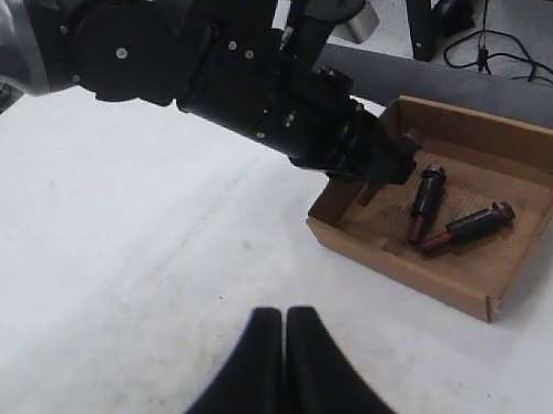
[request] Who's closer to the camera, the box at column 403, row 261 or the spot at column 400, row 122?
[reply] box at column 403, row 261
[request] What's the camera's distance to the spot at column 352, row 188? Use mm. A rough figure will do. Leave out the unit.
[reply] 474
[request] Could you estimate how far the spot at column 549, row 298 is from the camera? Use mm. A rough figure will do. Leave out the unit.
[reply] 382
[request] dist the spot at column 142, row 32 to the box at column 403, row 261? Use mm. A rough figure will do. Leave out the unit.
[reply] 230
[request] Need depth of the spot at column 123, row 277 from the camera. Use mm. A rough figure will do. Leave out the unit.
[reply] 509
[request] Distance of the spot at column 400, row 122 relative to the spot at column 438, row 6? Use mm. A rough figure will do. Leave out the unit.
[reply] 1357
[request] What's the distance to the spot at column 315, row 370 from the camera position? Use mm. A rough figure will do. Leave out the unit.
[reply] 89
